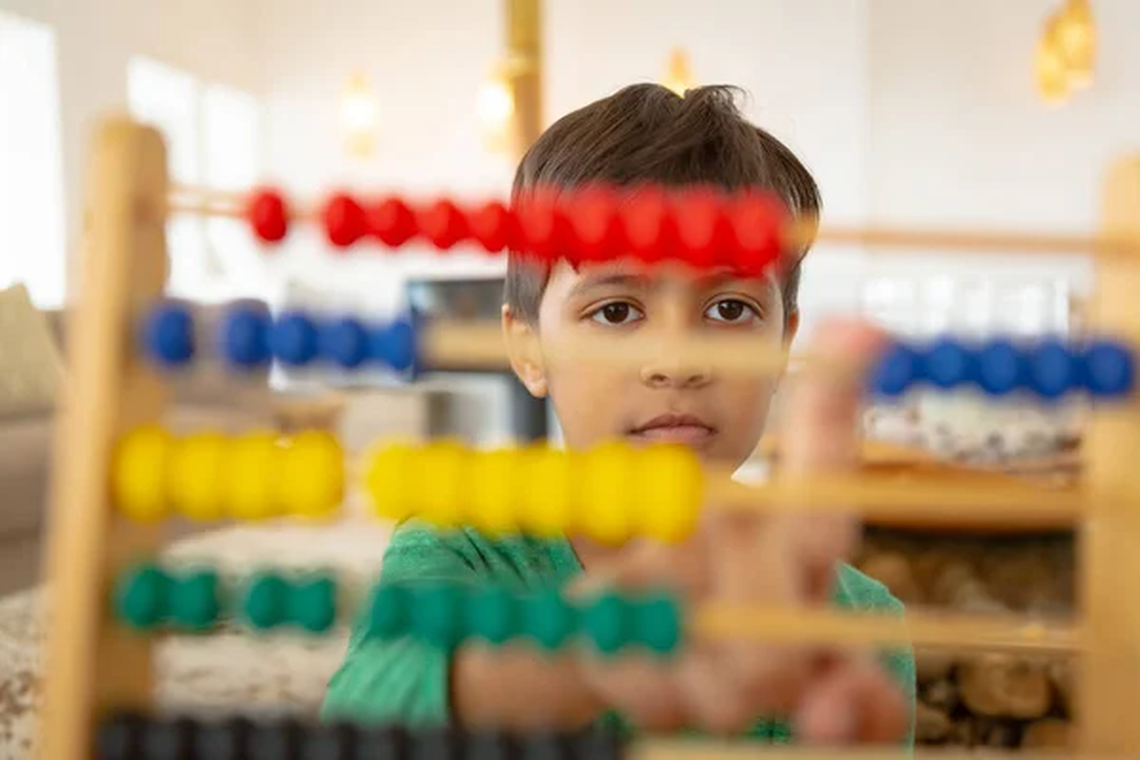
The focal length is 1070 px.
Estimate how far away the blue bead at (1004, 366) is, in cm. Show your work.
Edges: (1001, 339), (1001, 394)
True size ≈ 3.0 cm
Size in pixels = 394 − 339 = 55 px
Depth = focal length × true size ÷ size in pixels = 1070 × 3.0 ÷ 55 = 58.4 cm
